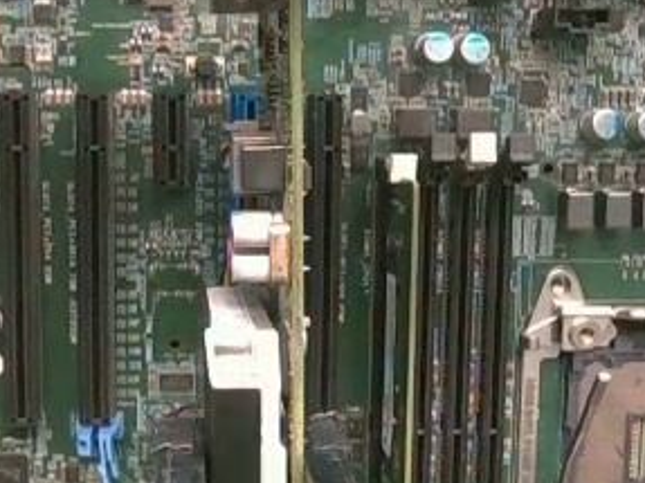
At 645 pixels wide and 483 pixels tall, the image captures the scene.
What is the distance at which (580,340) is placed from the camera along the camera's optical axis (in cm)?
25.6

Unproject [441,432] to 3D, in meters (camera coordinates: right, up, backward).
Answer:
(0.032, -0.053, -0.258)

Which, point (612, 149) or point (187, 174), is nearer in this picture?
point (187, 174)

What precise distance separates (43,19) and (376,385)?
13.5 cm

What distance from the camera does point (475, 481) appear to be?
262 millimetres

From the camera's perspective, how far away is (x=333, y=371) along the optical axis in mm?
250

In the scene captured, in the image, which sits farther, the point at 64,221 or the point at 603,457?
the point at 603,457

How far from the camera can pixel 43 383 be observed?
24.1 cm

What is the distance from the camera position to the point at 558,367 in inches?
10.32

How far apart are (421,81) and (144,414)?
4.69 inches

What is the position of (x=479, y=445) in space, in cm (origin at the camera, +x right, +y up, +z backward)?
(4.3, -5.7, -26.1)

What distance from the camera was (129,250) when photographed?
9.42 inches

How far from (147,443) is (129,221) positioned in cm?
6.3

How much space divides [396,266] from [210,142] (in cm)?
5.9

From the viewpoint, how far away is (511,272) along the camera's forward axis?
256mm

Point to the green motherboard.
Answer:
(52, 21)

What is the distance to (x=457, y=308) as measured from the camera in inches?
9.97

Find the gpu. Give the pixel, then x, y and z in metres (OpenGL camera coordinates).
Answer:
(243, 403), at (-0.011, -0.023, -0.127)
